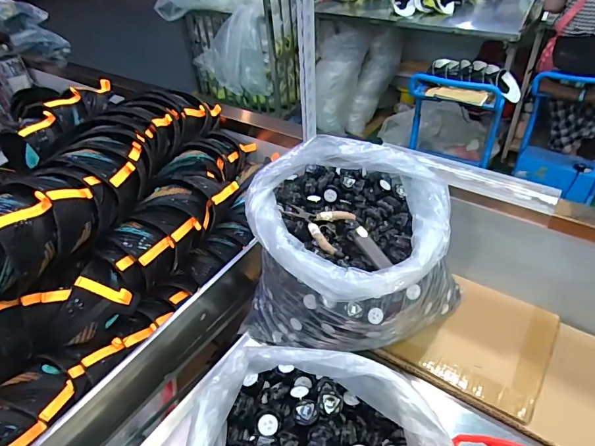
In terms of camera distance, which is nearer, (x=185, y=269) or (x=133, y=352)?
(x=133, y=352)

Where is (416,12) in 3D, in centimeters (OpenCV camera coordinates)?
(61.8, -109.7, 211.5)

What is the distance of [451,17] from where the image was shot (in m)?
2.04

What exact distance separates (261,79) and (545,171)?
5.627 ft

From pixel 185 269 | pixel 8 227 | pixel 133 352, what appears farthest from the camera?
pixel 185 269

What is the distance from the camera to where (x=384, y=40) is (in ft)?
8.41

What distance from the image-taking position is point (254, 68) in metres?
2.55

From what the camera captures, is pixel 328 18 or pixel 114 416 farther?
pixel 328 18

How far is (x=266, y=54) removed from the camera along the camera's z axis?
8.365ft

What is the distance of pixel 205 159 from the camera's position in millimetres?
751

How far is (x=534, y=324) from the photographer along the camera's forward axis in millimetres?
644

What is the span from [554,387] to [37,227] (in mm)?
771

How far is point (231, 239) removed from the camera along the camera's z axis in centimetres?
69.7

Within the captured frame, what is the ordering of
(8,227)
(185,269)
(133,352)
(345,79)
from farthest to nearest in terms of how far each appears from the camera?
(345,79) > (185,269) > (133,352) > (8,227)

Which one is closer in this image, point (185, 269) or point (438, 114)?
point (185, 269)

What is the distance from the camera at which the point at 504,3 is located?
7.519ft

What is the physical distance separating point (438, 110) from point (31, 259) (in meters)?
2.25

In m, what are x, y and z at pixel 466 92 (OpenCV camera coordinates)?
(0.749, -0.577, 1.798)

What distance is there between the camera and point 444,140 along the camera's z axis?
2344 millimetres

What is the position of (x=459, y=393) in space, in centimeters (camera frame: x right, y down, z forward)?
(22.6, 23.9, 56.8)

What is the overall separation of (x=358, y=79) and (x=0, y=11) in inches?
75.68

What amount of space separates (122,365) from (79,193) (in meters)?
0.23

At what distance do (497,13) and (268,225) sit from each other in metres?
2.46
